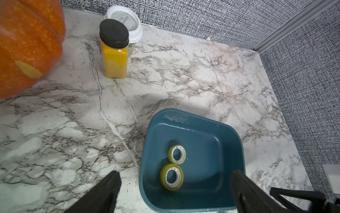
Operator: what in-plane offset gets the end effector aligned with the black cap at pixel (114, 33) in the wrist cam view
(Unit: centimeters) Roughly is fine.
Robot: left by 9 centimeters, up by 10 centimeters
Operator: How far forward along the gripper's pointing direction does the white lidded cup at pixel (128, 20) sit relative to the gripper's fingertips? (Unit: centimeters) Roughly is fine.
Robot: ~23 centimeters
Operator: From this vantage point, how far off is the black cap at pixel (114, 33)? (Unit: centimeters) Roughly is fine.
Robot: ~18 centimeters
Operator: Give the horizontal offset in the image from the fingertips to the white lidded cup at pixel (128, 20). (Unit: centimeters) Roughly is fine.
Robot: left by 9 centimeters
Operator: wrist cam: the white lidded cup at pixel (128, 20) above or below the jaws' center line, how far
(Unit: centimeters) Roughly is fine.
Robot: up by 13 centimeters
